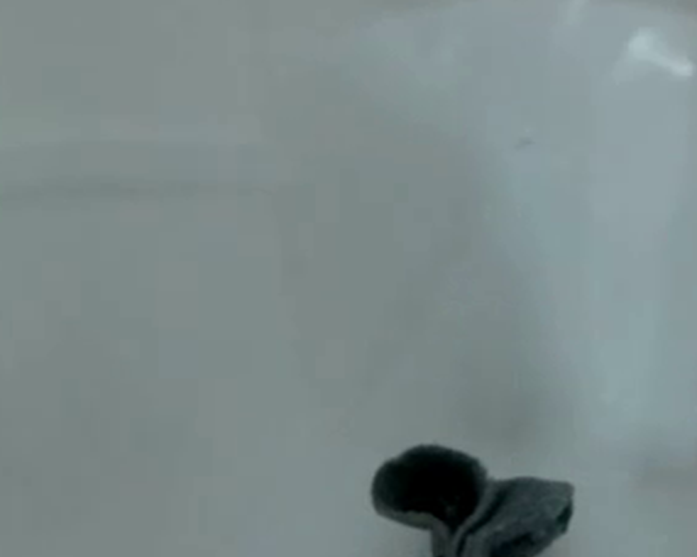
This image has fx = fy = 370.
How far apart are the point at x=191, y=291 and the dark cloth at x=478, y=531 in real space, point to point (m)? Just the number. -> 0.141
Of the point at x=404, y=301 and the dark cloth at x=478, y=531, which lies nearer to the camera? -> dark cloth at x=478, y=531
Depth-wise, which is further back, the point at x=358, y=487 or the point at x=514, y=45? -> point at x=358, y=487
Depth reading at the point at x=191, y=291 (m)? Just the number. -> 0.159
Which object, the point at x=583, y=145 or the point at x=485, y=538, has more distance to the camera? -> point at x=583, y=145
